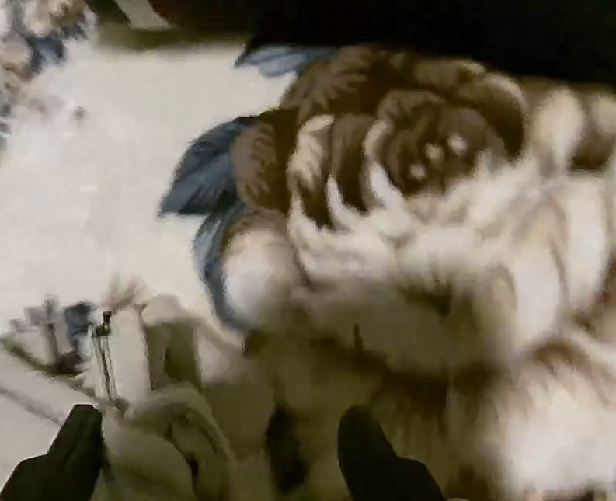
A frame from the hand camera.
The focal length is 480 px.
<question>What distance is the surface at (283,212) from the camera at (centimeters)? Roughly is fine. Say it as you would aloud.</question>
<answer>Eighteen centimetres</answer>
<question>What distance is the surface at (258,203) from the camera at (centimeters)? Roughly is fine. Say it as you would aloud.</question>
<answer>Eighteen centimetres</answer>
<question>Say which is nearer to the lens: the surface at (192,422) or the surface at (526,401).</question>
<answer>The surface at (526,401)</answer>
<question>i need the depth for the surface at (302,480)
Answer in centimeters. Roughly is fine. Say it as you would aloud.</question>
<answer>Sixteen centimetres</answer>
